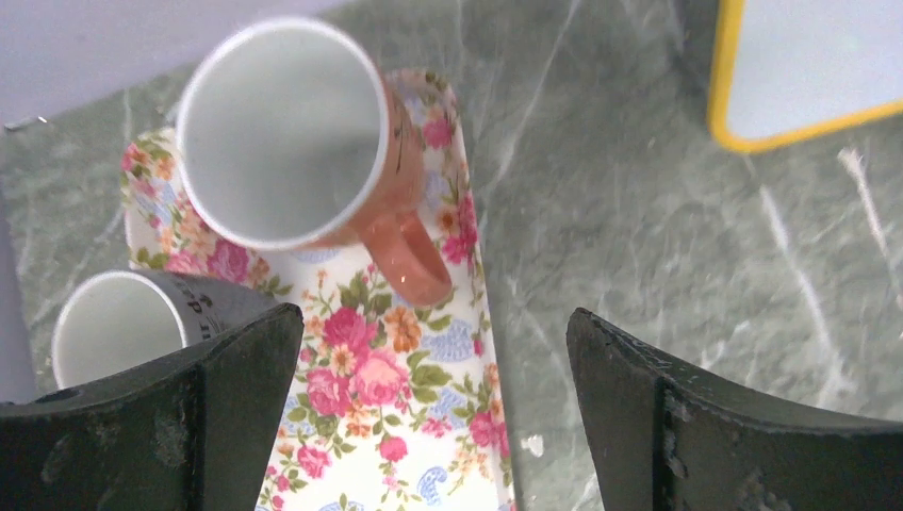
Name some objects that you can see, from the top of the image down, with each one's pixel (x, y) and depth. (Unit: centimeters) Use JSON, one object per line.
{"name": "white yellow-rimmed tray", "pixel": [784, 72], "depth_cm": 17.4}
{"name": "orange mug", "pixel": [290, 136], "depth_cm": 20.2}
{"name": "floral tray", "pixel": [391, 405], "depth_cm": 25.5}

